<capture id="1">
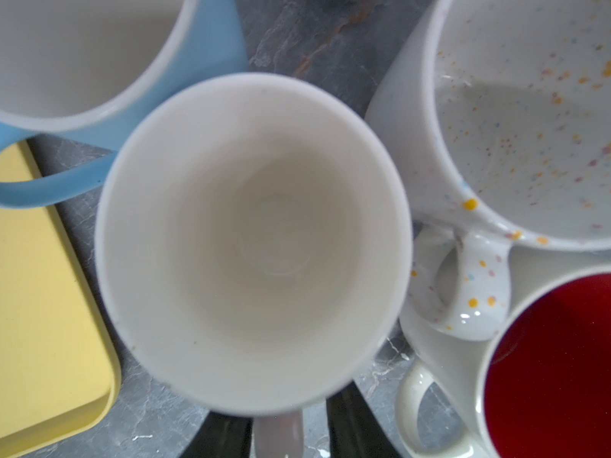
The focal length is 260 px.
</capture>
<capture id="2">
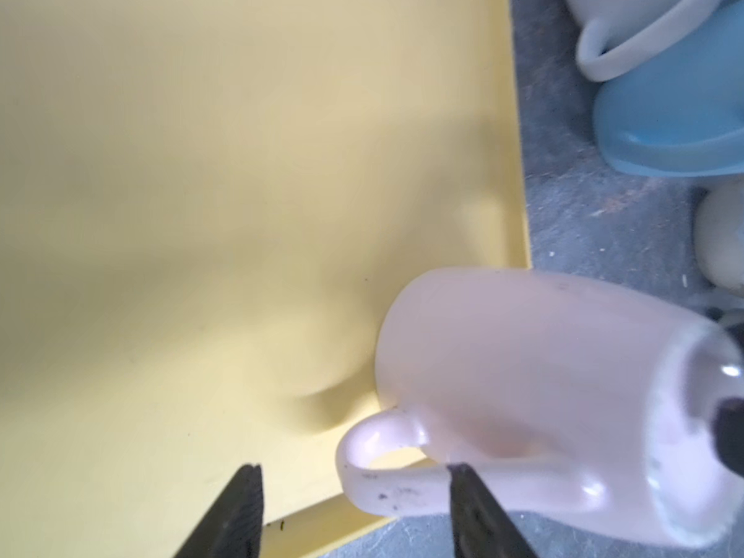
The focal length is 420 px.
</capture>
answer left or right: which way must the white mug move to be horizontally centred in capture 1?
Left.
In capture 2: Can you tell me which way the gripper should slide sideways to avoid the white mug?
Left.
